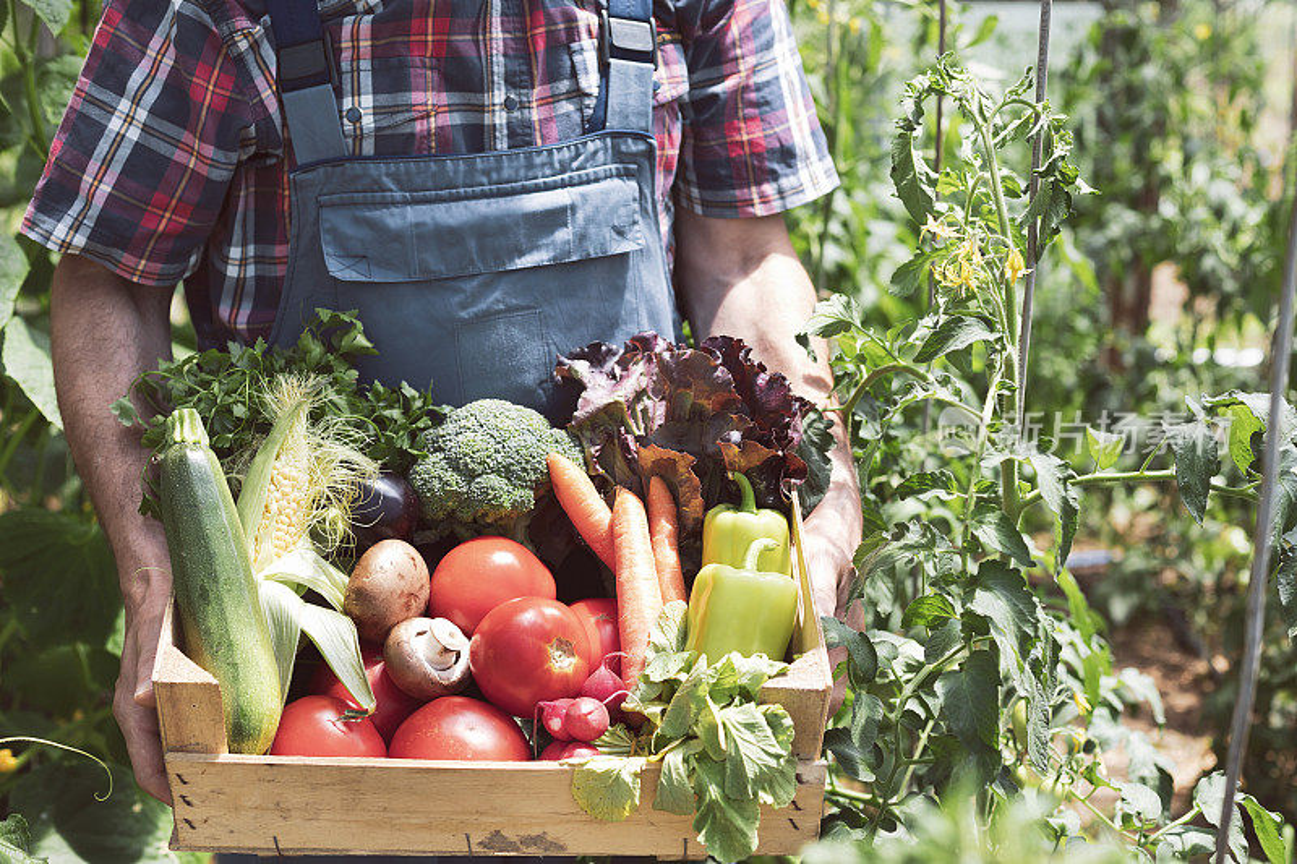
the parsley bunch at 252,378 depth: 120.9 centimeters
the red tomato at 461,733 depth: 105.9 centimeters
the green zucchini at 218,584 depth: 105.4 centimeters
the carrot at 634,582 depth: 114.1 centimeters
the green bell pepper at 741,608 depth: 106.7 centimeters
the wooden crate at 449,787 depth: 100.9 centimeters
